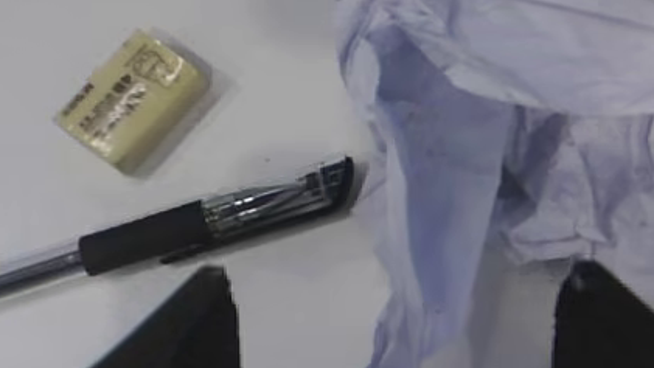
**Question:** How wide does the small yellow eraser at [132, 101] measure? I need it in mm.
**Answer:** 32 mm

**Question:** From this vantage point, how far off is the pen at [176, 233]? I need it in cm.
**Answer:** 18.4 cm

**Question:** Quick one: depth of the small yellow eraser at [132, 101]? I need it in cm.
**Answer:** 19.2 cm

